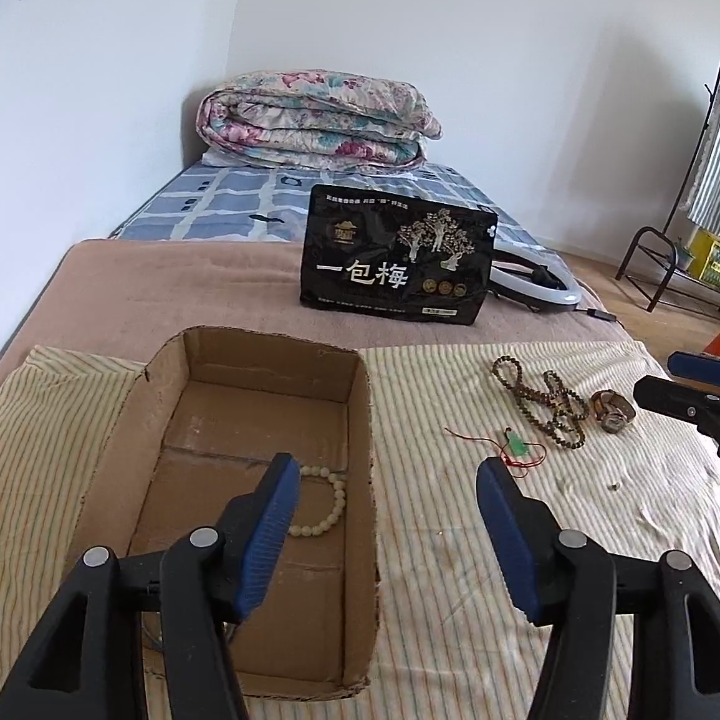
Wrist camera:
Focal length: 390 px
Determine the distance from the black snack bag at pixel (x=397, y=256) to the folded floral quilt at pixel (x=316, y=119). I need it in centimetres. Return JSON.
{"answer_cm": 79.7}
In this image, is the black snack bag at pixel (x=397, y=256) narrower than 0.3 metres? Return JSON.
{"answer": true}
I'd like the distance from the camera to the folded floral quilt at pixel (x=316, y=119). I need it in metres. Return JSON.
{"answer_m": 0.948}
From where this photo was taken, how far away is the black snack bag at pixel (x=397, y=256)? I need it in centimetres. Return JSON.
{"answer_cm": 45.3}
